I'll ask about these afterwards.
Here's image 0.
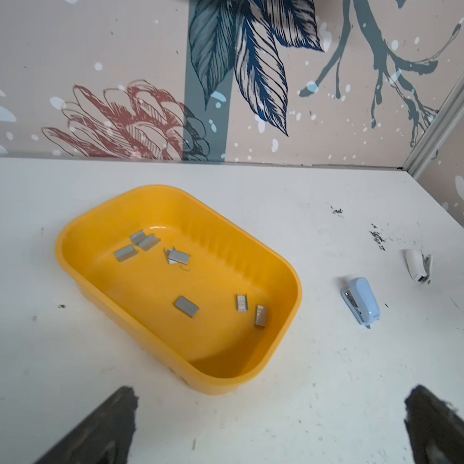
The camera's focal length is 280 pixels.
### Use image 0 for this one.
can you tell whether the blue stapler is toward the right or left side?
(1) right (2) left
1

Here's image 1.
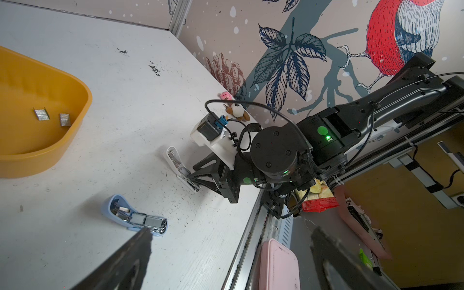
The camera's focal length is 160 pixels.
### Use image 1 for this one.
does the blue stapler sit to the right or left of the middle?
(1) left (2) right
1

